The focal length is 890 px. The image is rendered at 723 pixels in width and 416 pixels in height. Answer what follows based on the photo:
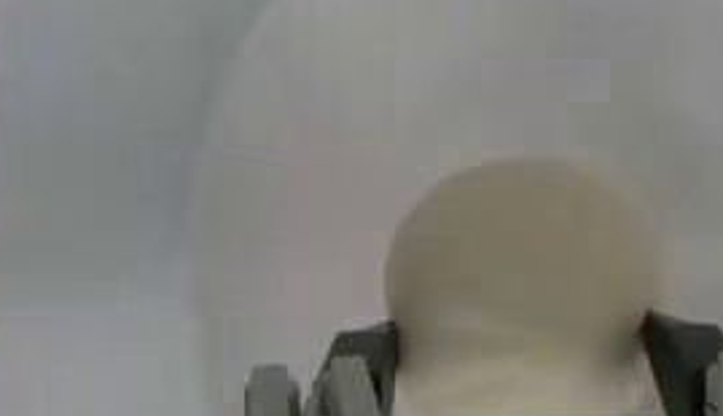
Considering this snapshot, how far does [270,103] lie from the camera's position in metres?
0.290

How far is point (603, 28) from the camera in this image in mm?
291

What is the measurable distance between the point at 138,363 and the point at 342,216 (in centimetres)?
8.2

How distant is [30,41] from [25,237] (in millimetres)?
62

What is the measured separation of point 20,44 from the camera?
295mm

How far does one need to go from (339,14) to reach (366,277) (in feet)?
0.285

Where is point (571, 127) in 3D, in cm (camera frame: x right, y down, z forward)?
(7.2, -2.7, 29.6)

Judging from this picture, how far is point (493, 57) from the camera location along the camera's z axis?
29.2 cm

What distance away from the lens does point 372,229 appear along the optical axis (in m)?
0.300

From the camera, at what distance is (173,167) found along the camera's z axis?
0.985ft

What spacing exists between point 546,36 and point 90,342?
18.0 cm

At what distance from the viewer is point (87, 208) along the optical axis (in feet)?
0.990

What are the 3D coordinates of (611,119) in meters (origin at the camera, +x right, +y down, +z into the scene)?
(0.086, -0.030, 0.296)

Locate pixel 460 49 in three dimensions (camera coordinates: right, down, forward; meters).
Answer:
(0.033, -0.052, 0.291)

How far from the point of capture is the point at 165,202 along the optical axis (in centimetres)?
30.2

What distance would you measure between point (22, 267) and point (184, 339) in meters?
0.055

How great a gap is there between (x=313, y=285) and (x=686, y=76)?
0.146 metres

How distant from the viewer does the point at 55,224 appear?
0.991 ft
